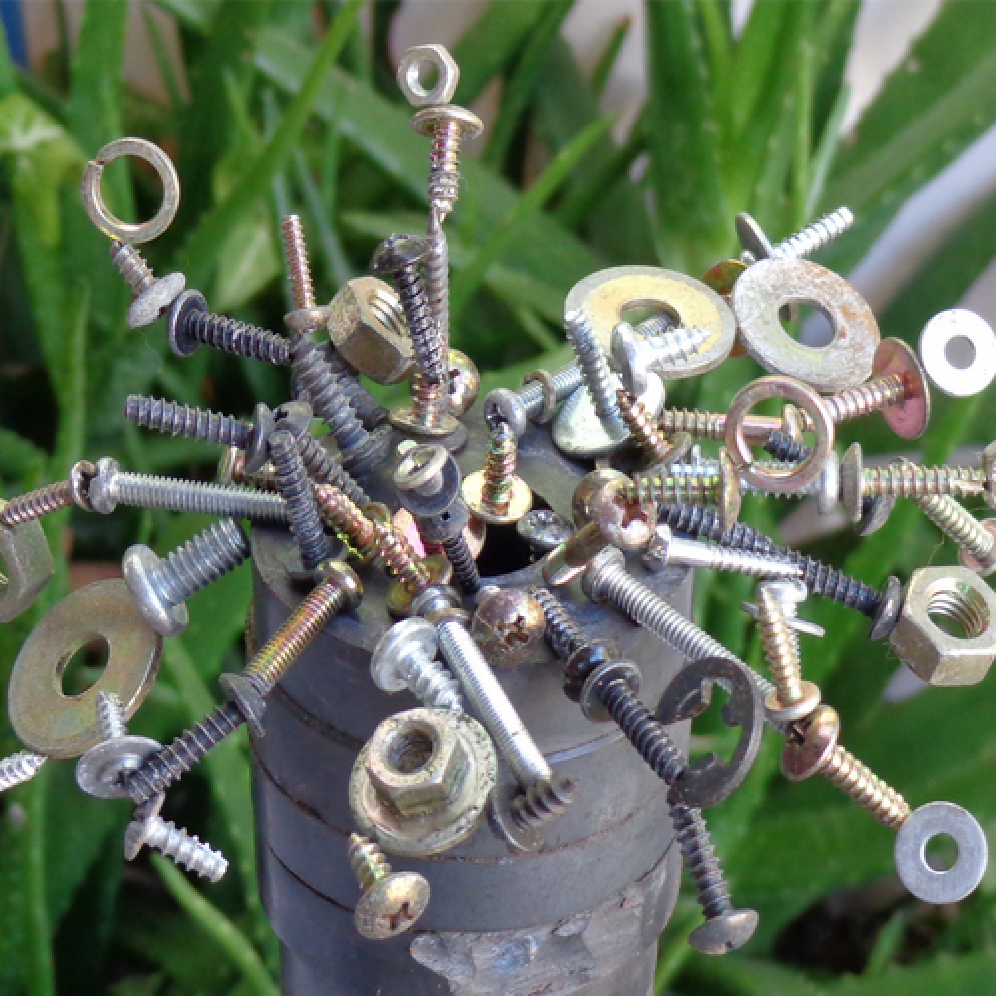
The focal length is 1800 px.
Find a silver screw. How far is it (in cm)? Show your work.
Pixel: (182, 574)
Edge pixels: (136, 604), (242, 530)
Size in the image = √((242 - 136)² + (604 - 530)²) = 129 px
Actual size ≈ 1.5 cm
Distance = focal length · actual size / size in the image = 1800 · 1.5 / 129 = 20.9 cm
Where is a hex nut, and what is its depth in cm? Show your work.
Pixel: (423, 781)
Edge pixels: (369, 835), (479, 724)
Size in the image = √((479 - 369)² + (835 - 724)²) = 156 px
Actual size ≈ 1.6 cm
Distance = focal length · actual size / size in the image = 1800 · 1.6 / 156 = 18.5 cm
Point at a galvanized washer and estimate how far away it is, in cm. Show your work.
Pixel: (56, 652)
Edge pixels: (26, 746), (130, 592)
Size in the image = √((130 - 26)² + (746 - 592)²) = 186 px
Actual size ≈ 2.2 cm
Distance = focal length · actual size / size in the image = 1800 · 2.2 / 186 = 21.3 cm
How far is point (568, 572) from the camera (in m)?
0.203
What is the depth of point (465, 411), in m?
0.227
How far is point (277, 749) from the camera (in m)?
0.218
